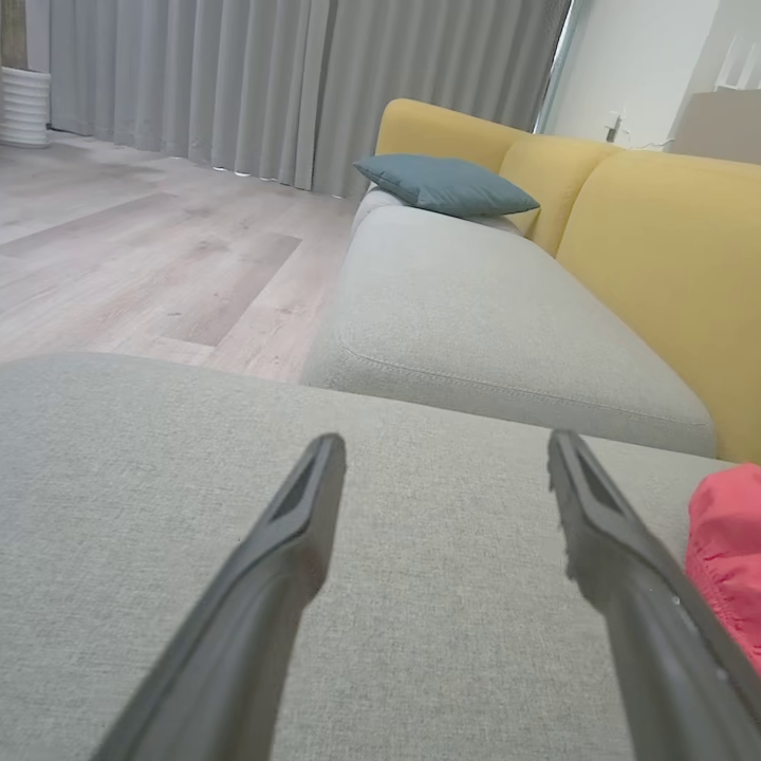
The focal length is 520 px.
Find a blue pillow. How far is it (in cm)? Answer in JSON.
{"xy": [445, 186], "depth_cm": 159.9}
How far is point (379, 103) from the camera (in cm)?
329.3
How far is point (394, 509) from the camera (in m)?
0.31
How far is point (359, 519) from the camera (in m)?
0.30
